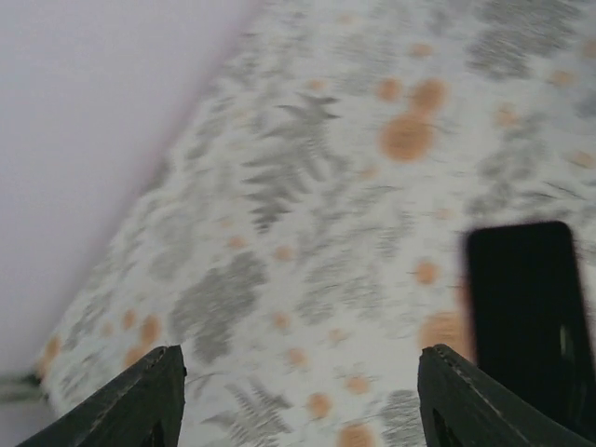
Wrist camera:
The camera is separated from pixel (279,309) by 36.8 centimetres.
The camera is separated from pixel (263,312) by 37.6 centimetres.
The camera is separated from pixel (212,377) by 38.3 centimetres.
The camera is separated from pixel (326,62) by 41.9 centimetres.
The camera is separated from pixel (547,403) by 25.2 centimetres.
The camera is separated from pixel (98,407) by 6.3 centimetres.
